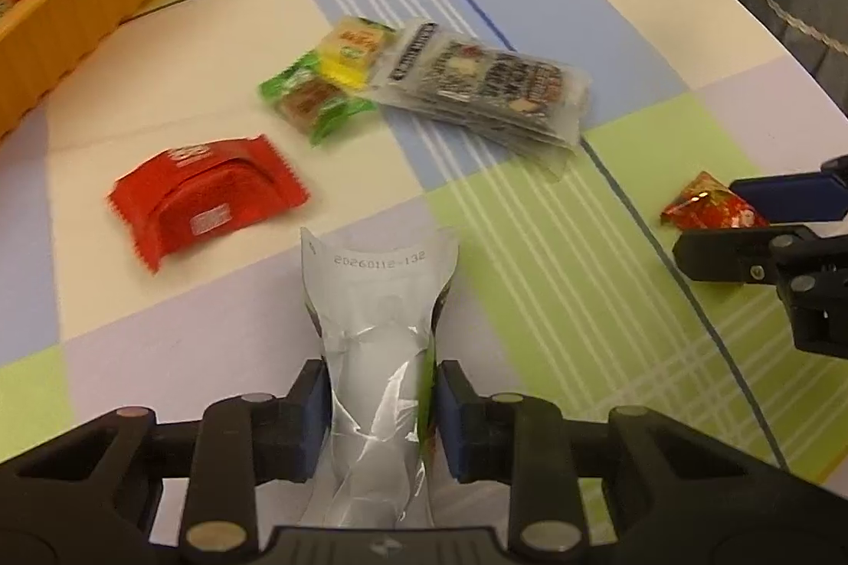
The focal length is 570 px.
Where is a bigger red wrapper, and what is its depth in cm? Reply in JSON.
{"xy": [197, 194], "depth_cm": 18.6}
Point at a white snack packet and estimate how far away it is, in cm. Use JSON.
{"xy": [371, 307], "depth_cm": 15.6}
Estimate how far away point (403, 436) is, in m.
0.13
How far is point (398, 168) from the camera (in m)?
0.22
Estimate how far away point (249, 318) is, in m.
0.19
